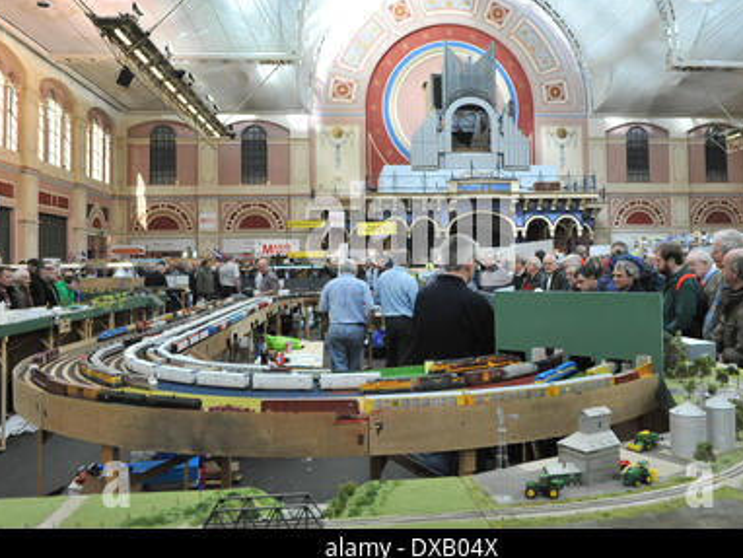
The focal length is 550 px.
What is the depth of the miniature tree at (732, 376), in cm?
233.8
